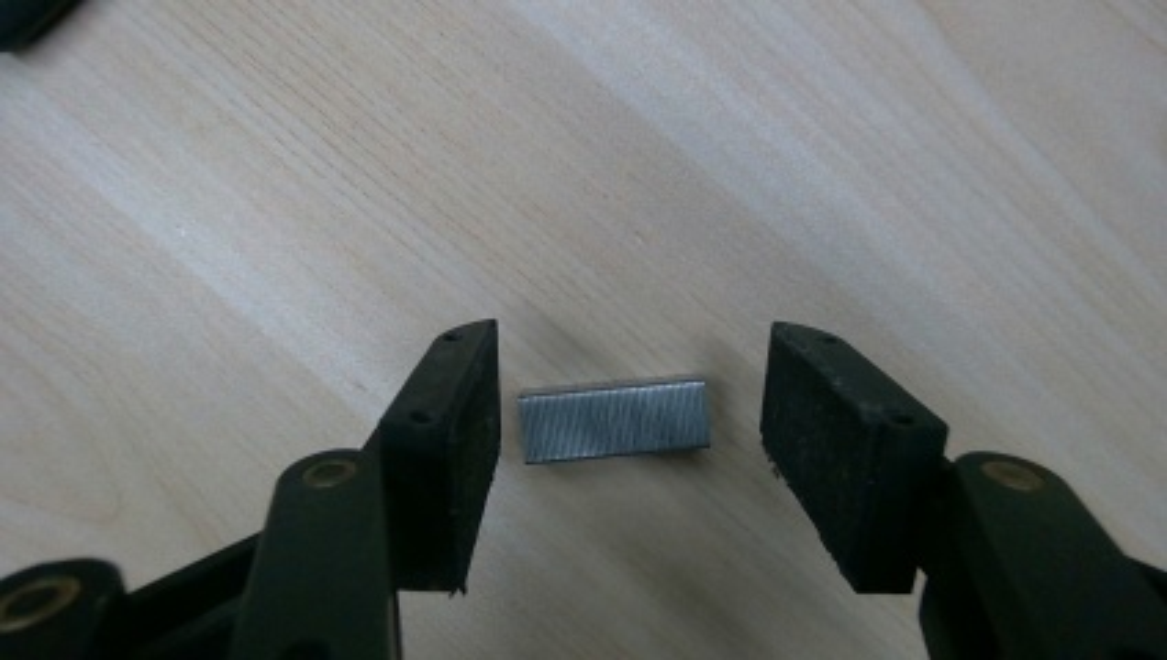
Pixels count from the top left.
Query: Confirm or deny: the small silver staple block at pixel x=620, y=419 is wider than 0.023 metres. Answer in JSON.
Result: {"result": false}
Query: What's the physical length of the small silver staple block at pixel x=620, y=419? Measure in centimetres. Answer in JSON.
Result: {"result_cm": 3.3}
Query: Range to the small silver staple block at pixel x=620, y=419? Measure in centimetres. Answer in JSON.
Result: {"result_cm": 10.8}
